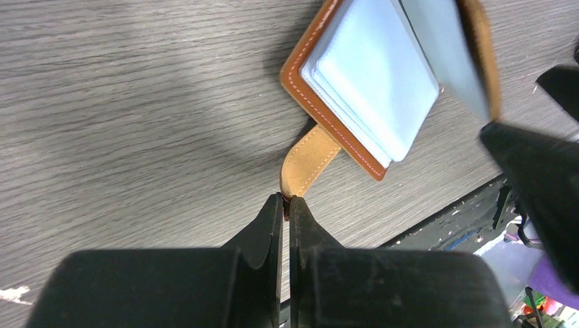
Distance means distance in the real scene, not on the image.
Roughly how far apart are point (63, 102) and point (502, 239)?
1.765ft

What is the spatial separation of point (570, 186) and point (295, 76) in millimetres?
128

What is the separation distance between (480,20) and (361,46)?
0.051m

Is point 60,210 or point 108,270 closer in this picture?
point 108,270

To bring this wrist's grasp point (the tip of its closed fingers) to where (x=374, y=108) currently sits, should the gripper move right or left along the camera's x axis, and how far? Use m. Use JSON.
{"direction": "right", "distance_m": 0.046}

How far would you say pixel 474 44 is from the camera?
132 millimetres

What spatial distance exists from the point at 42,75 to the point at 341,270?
0.386ft

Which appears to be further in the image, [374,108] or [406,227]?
[406,227]

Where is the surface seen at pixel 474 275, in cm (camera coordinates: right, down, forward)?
(2.0, 1.2, 3.2)

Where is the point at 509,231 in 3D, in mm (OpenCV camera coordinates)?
(326, 99, 432)

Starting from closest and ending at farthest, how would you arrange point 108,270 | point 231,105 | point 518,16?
point 108,270, point 231,105, point 518,16

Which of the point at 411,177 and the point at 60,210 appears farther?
the point at 411,177

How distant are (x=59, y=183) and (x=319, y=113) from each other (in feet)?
0.370

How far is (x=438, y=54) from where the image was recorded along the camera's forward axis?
0.505 ft

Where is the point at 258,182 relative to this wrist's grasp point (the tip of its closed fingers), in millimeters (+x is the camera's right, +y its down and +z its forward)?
(-14, -9, 13)

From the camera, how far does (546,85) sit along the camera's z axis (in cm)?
16.5

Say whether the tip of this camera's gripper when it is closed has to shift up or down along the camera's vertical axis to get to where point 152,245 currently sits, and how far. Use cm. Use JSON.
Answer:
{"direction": "down", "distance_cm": 2.1}

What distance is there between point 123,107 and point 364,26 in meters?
0.108

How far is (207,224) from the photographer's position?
15.6cm

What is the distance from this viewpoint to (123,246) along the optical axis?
136 millimetres

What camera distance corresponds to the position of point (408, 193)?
249 mm

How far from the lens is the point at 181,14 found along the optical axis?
0.112m

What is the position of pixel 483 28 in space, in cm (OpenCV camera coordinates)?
(8.6, -6.0, 12.9)

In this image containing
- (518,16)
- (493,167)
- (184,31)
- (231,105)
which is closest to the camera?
(184,31)

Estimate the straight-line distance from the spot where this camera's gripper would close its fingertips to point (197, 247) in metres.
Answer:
0.057

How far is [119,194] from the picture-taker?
0.414ft

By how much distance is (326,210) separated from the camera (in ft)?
0.663
